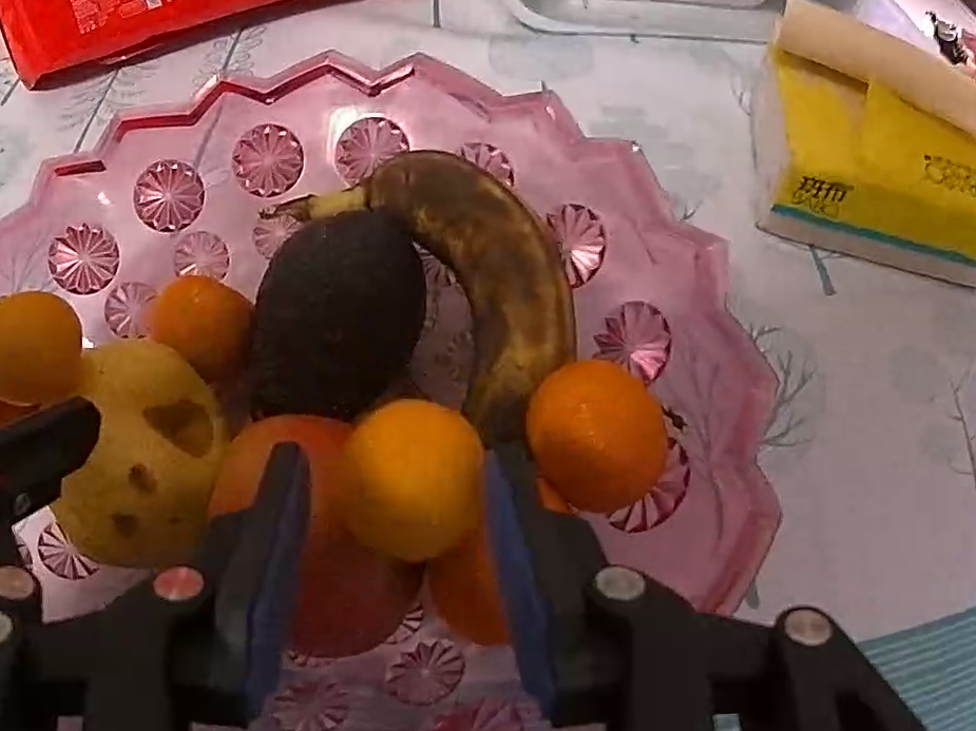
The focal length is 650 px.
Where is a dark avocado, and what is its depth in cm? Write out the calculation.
Pixel: (342, 296)
Edge pixels: (254, 312), (423, 318)
Apparent size = sqrt((423 - 254)^2 + (318 - 312)^2) = 169 px
Physical size ≈ 5.5 cm
Distance = focal length * physical size / apparent size = 650 * 5.5 / 169 = 21.2 cm
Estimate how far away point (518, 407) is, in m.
0.177
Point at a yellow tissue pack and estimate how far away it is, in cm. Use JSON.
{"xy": [858, 173], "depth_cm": 21.1}
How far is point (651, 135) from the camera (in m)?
0.299
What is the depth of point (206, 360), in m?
0.210
